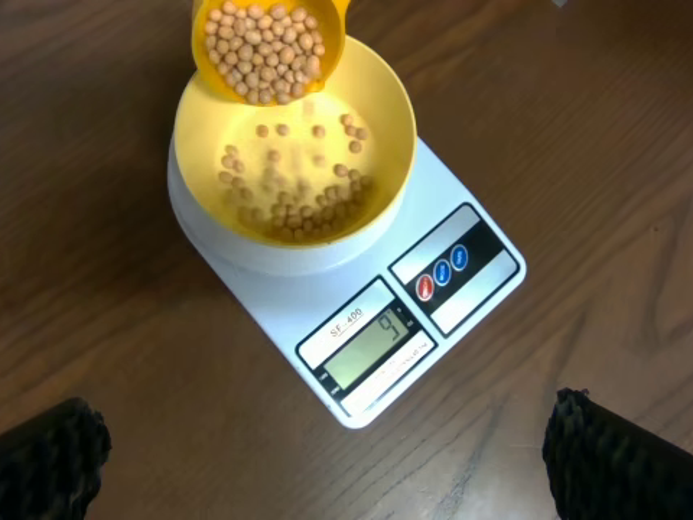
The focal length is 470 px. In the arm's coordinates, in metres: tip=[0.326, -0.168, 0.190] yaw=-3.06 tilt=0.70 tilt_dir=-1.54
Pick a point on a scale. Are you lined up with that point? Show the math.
Scale: pixel (340, 312)
Going straight down, the gripper lands at: (312, 394)
Gap right in the image ≈ 0.016 m
Gap up in the image ≈ 0.047 m
Image right, in the arm's axes = (cos(yaw), sin(yaw)) = (cos(-3.06), sin(-3.06)) = (-0.997, -0.082)
Image up, in the arm's axes = (-sin(yaw), cos(yaw)) = (0.082, -0.997)
Move = gap right × image right + gap up × image up = 0.016 × (-0.997, -0.082) + 0.047 × (0.082, -0.997) = (-0.012, -0.048) m
New position = tip + move = (0.326, -0.168) + (-0.012, -0.048) = (0.314, -0.216) m
Distance to move = √((-0.012)² + (-0.048)²) = 0.049 m
Lined up (within 0.02 m)? 0.049 ≥ 0.02, so no
